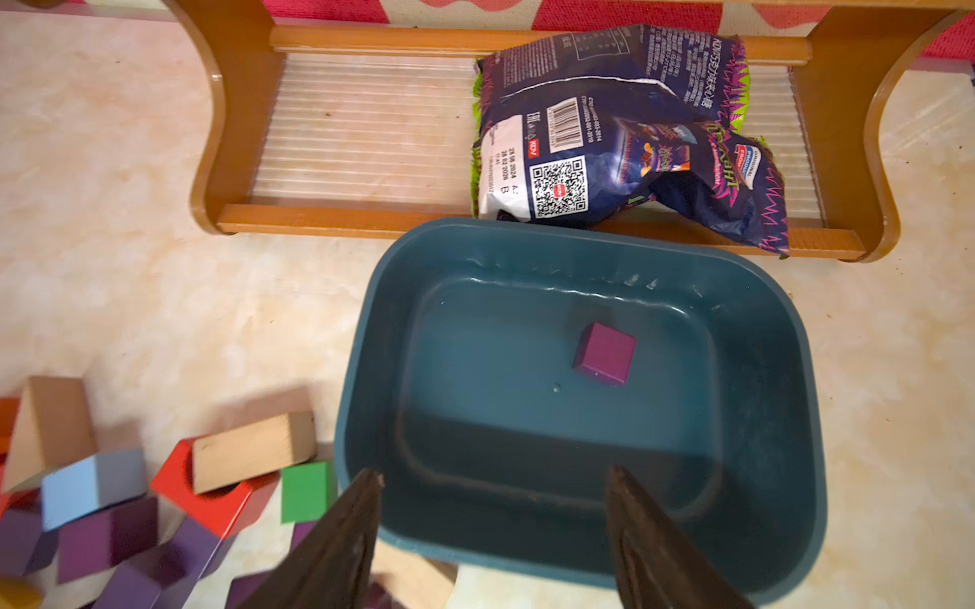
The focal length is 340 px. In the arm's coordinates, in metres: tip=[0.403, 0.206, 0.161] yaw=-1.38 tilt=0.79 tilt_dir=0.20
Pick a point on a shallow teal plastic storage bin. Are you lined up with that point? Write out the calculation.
Shallow teal plastic storage bin: pixel (495, 436)
Where the gripper would land, going straight down: (495, 445)
Gap right in the image ≈ 0.001 m
Gap up in the image ≈ 0.005 m
Image right, in the arm's axes = (cos(yaw), sin(yaw)) = (cos(-1.38), sin(-1.38)) = (0.190, -0.982)
Image up, in the arm's axes = (-sin(yaw), cos(yaw)) = (0.982, 0.190)
Move = gap right * image right + gap up * image up = 0.001 * (0.190, -0.982) + 0.005 * (0.982, 0.190) = (0.005, 0.000) m
Goal = tip + move = (0.403, 0.206) + (0.005, 0.000) = (0.408, 0.206) m
Distance to move = sqrt(0.005^2 + 0.000^2) = 0.005 m
Lined up (within 0.02 m)? 0.005 < 0.02, so yes
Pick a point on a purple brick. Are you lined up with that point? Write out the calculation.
Purple brick: pixel (604, 356)
Where the gripper would land, going straight down: (495, 445)
Gap right in the image ≈ 0.070 m
Gap up in the image ≈ 0.052 m
Image right, in the arm's axes = (cos(yaw), sin(yaw)) = (cos(-1.38), sin(-1.38)) = (0.190, -0.982)
Image up, in the arm's axes = (-sin(yaw), cos(yaw)) = (0.982, 0.190)
Move = gap right * image right + gap up * image up = 0.070 * (0.190, -0.982) + 0.052 * (0.982, 0.190) = (0.064, -0.059) m
Goal = tip + move = (0.403, 0.206) + (0.064, -0.059) = (0.467, 0.147) m
Distance to move = sqrt(0.064^2 + (-0.059)^2) = 0.087 m
Lined up (within 0.02 m)? 0.087 >= 0.02, so no
